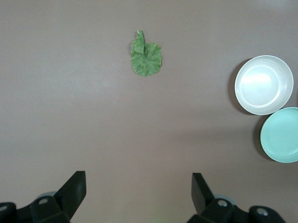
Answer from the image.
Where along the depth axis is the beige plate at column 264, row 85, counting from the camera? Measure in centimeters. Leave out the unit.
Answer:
61.6
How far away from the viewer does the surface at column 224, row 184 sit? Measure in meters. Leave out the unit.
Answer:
0.671
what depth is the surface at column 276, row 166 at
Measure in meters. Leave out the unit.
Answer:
0.664
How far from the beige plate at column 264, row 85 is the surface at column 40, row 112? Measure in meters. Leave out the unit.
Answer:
0.785
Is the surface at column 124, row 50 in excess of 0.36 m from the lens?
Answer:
Yes.
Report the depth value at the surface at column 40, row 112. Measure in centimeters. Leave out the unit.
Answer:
63.0
